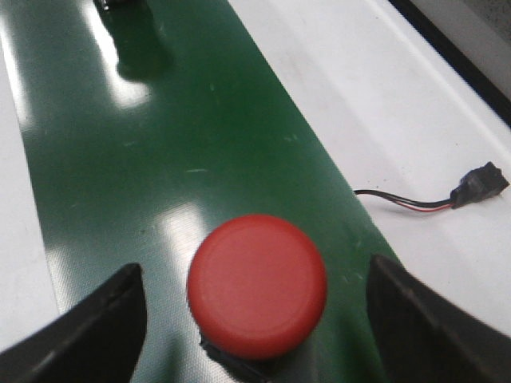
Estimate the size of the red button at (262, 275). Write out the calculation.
Real size ≈ 4.1 cm
Opposite edges: (225, 351), (289, 222)
Apparent size = sqrt((289 - 225)^2 + (351 - 222)^2) = 144 px
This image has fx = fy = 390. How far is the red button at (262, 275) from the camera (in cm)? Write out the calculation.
Distance = focal length * real size / apparent size = 390 * 4.1 / 144 = 11.1 cm
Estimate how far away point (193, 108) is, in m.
0.231
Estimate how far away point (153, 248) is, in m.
0.186
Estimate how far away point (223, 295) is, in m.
0.110
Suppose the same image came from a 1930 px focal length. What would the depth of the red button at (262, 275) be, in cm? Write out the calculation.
Distance = focal length * real size / apparent size = 1930 * 4.1 / 144 = 55.0 cm
